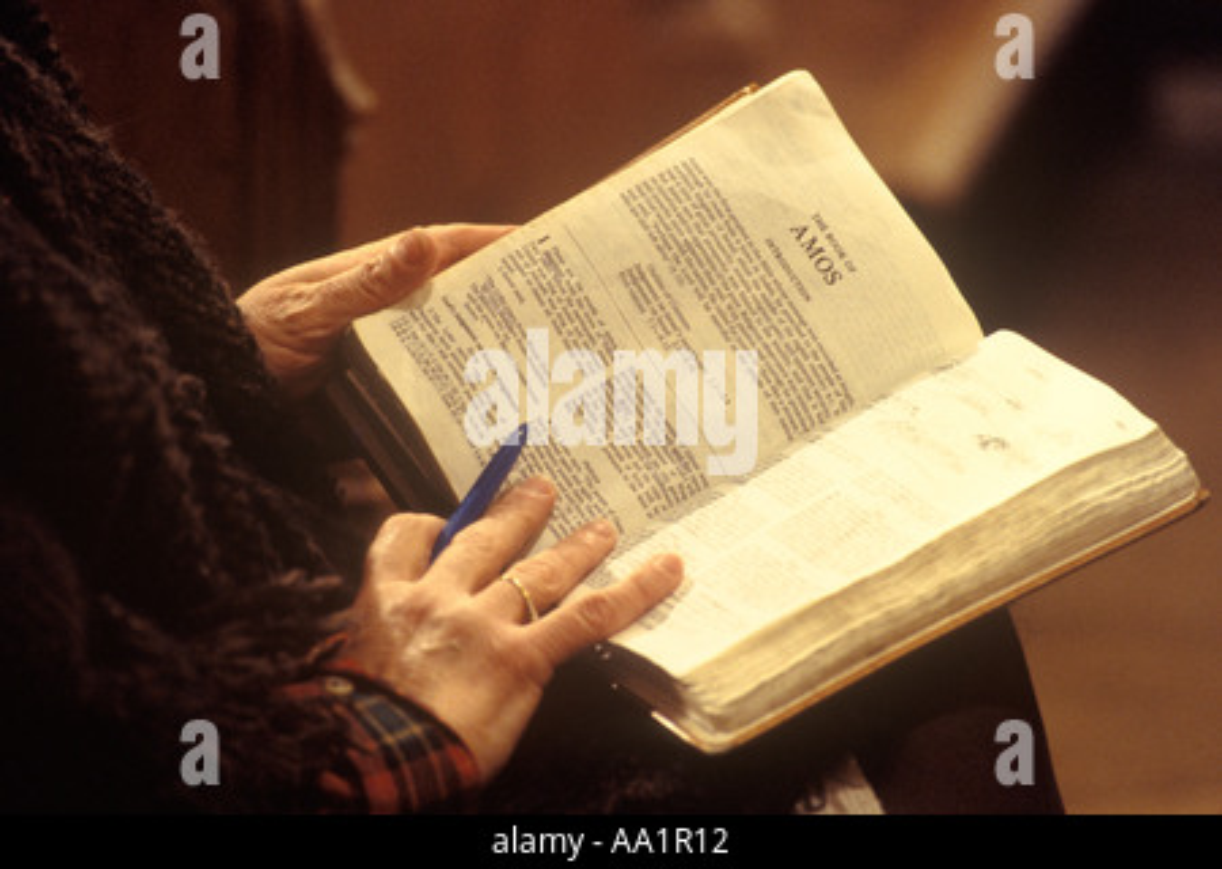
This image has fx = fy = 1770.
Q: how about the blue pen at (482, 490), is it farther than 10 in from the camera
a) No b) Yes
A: b
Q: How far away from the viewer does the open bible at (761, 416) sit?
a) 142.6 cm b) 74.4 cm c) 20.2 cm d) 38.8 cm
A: b
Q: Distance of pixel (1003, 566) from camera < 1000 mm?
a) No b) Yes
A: b
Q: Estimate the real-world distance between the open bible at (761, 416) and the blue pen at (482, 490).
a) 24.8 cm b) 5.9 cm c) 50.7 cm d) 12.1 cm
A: d
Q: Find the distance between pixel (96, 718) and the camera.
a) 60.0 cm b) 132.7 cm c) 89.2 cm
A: a
